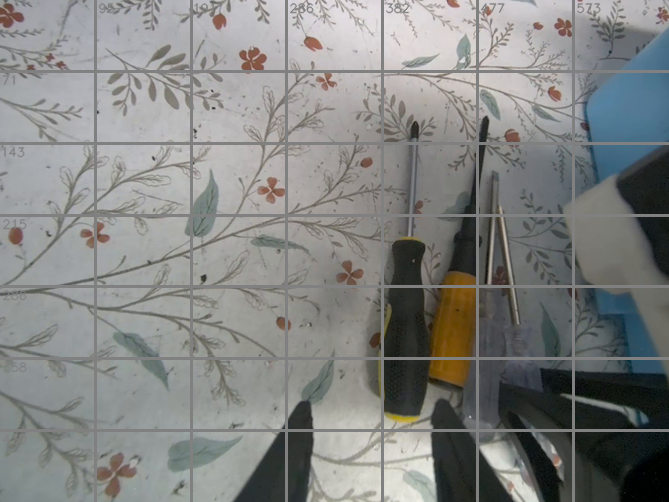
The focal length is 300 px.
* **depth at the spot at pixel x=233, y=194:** 17 centimetres
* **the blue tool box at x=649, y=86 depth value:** 15 centimetres
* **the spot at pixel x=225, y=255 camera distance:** 17 centimetres
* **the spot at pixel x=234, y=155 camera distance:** 18 centimetres
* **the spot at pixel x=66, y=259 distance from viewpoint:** 16 centimetres
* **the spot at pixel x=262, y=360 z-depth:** 16 centimetres
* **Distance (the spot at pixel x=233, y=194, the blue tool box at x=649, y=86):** 24 centimetres
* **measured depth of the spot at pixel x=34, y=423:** 15 centimetres
